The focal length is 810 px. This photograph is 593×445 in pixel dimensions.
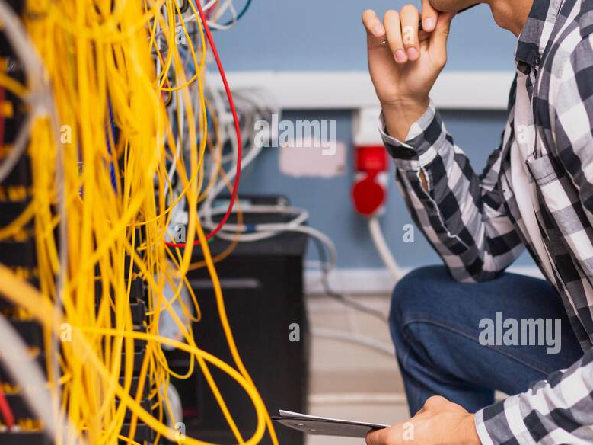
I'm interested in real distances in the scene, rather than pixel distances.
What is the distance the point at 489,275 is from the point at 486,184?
0.13 meters

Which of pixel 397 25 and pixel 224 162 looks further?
pixel 224 162

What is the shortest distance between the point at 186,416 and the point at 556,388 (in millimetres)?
743

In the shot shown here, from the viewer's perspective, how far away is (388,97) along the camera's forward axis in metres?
1.05

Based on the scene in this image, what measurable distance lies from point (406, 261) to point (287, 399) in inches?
24.5

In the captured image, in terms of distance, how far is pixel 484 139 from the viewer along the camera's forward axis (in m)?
1.84

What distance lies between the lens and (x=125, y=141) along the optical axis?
71 centimetres

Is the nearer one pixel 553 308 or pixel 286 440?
pixel 553 308

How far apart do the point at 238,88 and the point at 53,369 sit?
1.23m

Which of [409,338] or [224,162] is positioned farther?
[224,162]

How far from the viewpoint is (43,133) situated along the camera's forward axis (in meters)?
0.52

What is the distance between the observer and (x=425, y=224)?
1100 mm

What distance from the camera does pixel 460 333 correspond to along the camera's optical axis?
108 centimetres

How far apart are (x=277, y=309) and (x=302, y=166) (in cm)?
55

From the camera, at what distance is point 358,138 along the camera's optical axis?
5.75ft

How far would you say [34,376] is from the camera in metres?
0.52

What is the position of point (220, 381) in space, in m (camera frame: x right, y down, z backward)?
(-0.13, 0.26, -1.36)

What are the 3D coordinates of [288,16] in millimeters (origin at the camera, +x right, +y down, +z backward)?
(-16, -443, -1718)

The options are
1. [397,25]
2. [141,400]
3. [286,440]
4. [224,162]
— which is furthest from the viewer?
[224,162]

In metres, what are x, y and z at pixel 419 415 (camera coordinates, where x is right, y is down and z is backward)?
(0.13, 0.20, -0.88)

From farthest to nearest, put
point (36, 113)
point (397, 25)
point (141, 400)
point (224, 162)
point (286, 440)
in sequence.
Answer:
point (224, 162)
point (286, 440)
point (397, 25)
point (141, 400)
point (36, 113)

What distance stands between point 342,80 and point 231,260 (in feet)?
1.92

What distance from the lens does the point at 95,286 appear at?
0.71 m
